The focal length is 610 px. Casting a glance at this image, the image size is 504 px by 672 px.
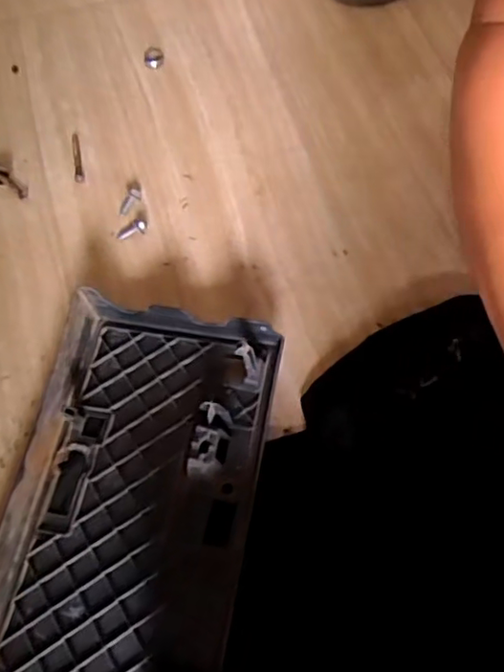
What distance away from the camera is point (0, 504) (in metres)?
0.44

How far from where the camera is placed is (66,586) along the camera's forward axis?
404mm

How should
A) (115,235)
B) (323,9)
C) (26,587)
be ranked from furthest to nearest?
(323,9)
(115,235)
(26,587)

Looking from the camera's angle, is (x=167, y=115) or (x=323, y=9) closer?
(x=167, y=115)

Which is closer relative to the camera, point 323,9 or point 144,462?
point 144,462

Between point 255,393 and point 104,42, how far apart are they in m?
0.42

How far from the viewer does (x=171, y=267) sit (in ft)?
1.73

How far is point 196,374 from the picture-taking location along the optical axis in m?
0.46

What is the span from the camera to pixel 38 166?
56.6 cm

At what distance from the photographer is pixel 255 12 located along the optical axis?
0.66 metres

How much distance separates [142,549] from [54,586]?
0.203 ft

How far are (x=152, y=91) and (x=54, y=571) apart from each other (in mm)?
449

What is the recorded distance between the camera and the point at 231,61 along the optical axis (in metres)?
0.63

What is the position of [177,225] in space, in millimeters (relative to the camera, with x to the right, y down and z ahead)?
(-66, -98, 541)

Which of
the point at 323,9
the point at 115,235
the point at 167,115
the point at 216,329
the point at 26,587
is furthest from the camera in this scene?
the point at 323,9

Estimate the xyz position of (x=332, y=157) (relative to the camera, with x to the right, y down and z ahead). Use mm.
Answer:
(76, -168, 573)

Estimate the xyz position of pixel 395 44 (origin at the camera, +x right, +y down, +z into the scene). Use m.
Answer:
(0.151, -0.307, 0.642)

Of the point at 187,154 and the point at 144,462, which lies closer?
the point at 144,462

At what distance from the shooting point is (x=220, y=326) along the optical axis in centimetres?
46.2

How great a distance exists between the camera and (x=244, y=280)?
51.8 cm

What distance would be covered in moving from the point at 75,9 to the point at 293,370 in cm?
47.7

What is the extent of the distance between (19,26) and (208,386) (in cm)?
46.3

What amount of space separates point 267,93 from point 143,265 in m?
0.22
